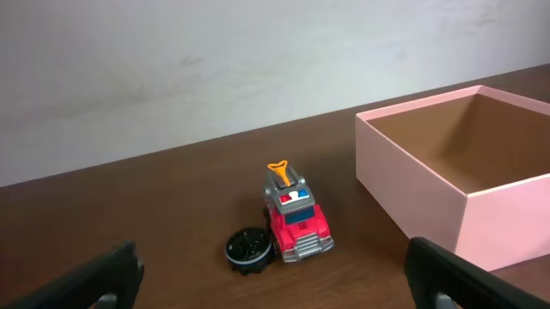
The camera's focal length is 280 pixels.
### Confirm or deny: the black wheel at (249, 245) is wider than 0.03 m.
Yes

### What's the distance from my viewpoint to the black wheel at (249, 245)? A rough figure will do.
The camera sees the black wheel at (249, 245) at a depth of 0.31 m.

